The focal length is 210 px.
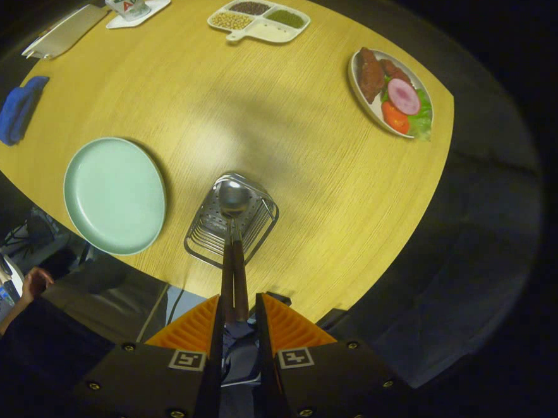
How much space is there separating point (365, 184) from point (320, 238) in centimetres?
12.7

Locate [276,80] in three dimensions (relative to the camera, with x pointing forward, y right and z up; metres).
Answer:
(0.257, 0.007, 0.223)

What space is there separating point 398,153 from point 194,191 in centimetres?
35.5

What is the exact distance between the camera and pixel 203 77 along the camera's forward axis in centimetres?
23.9

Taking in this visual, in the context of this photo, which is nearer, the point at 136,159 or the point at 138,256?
the point at 136,159

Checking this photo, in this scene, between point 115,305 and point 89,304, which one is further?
point 115,305

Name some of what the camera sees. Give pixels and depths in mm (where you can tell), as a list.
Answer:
- small white dish (155, 8)
- yellow wooden table (287, 145): 289 mm
- wire cutlery holder (211, 230)
- metal spoon (234, 200): 290 mm
- mint-green plate (114, 196): 260 mm
- white board (64, 31)

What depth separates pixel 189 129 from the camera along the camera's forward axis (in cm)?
26.1

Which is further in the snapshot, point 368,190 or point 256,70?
point 368,190

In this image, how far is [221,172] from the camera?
0.944ft

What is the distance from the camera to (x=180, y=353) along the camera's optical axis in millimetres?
59

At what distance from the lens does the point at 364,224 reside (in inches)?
13.53

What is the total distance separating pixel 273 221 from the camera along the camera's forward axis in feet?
1.00

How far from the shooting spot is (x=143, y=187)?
0.870 ft

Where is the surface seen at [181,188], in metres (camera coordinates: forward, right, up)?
(0.284, -0.145, 0.037)

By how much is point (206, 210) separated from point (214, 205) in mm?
15

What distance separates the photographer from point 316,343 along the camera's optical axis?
0.08 metres

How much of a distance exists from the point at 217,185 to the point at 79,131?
30.1cm
